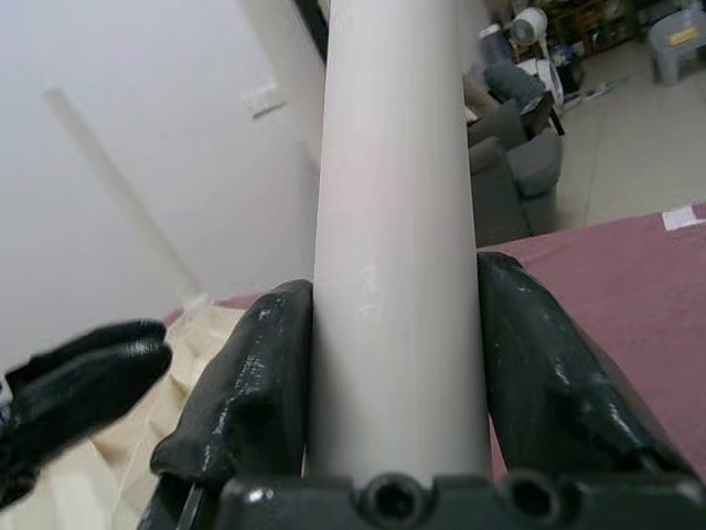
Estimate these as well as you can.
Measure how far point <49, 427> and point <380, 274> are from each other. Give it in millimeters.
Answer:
Around 175 mm
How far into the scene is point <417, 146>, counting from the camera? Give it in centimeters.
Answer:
Around 8.8 cm
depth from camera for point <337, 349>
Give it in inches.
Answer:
Around 3.1 in
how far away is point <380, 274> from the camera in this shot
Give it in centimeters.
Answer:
Around 8.1 cm
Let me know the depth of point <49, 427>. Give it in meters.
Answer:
Around 0.181 m
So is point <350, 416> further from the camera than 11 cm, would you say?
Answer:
No
